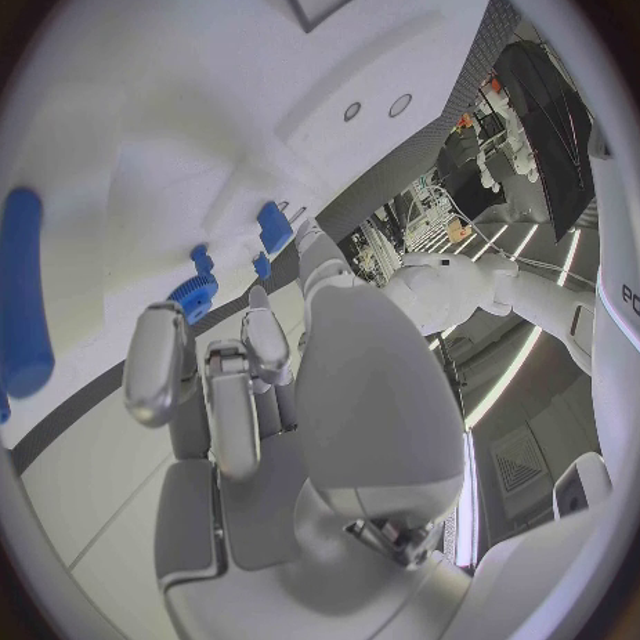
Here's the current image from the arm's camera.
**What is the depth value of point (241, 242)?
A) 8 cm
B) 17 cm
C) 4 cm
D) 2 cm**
B

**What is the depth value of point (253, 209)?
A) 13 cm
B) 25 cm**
A

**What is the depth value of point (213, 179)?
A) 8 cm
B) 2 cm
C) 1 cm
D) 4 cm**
A

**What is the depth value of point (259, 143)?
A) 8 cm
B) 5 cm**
A

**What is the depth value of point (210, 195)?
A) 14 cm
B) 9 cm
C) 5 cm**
B

